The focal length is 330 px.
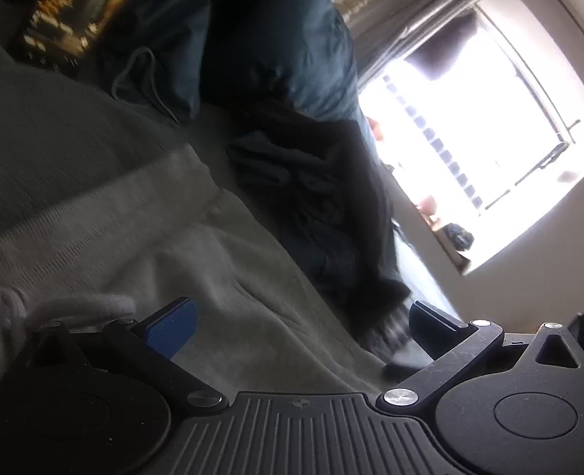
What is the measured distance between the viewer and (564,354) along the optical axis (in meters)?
0.065

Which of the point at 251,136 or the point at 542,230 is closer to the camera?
the point at 251,136

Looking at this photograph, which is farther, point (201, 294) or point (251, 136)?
point (251, 136)

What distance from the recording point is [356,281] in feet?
1.216

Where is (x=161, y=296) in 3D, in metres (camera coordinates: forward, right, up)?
(0.152, -0.064, -0.029)

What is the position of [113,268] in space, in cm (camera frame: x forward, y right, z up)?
(13.6, -8.1, -1.5)

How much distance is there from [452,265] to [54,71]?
7.557ft

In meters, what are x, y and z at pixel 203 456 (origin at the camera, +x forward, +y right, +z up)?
(0.045, -0.015, -0.036)

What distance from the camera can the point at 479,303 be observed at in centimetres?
204.4

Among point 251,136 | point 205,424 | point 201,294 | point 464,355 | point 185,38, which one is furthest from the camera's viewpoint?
point 251,136

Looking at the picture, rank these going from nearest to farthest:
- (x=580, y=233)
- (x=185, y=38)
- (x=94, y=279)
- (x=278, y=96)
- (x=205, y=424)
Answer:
(x=205, y=424) < (x=94, y=279) < (x=185, y=38) < (x=278, y=96) < (x=580, y=233)

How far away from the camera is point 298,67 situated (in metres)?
0.434

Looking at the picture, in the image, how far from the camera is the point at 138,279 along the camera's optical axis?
14.5 centimetres

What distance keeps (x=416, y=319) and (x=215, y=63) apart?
16.37 inches

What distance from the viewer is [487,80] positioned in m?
2.098

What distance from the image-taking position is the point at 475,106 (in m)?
2.222

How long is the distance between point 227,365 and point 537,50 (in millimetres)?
2892

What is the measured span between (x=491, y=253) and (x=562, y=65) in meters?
1.569

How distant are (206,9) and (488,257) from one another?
226.6cm

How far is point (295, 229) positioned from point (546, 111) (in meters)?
2.805

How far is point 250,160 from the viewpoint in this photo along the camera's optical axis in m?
0.376

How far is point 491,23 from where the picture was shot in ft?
6.078

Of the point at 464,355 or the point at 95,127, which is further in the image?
the point at 95,127
